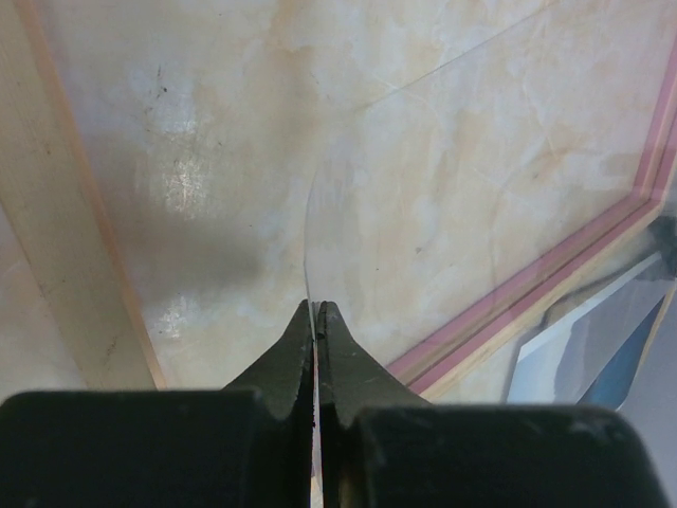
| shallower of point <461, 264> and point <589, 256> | Point <461, 264>. |
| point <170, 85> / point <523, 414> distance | 0.115 m. |
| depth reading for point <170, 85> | 0.117 m. |
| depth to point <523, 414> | 0.034 m. |
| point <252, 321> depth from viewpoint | 0.164 m. |
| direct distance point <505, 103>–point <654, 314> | 0.552 m. |
